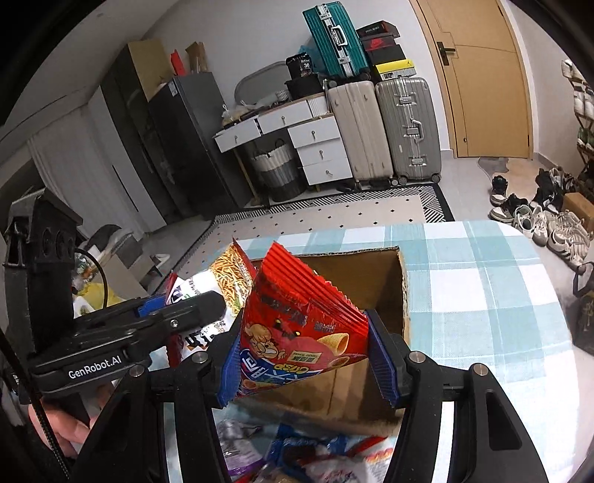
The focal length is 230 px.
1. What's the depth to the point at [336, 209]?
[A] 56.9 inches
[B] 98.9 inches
[A] 56.9 inches
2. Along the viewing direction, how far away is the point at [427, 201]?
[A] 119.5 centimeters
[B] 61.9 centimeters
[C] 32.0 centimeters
[A] 119.5 centimeters
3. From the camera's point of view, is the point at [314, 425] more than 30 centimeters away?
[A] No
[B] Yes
[A] No
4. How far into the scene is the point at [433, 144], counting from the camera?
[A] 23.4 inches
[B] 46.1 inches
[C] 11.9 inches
[B] 46.1 inches
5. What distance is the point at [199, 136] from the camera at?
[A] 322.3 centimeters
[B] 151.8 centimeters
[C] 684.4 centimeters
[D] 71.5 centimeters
[B] 151.8 centimeters
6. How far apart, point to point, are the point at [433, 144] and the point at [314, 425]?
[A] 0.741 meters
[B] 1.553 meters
[B] 1.553 meters
